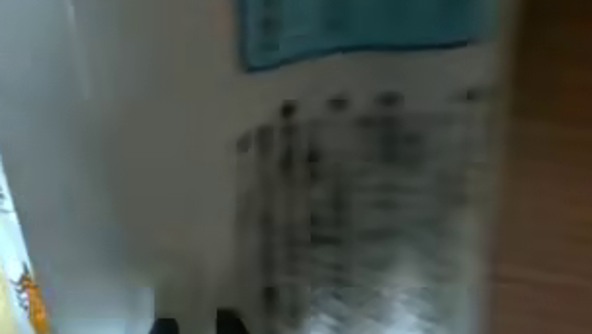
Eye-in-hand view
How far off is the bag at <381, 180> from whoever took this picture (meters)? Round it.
I'd estimate 0.13 m.
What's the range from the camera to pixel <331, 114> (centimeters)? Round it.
12 cm.
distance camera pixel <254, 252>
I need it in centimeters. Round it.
It's roughly 13 cm from the lens.
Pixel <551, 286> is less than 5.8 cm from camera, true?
No
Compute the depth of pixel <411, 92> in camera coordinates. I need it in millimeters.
Its depth is about 119 mm.
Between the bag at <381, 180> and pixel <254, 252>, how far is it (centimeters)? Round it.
Around 3 cm, point to point.
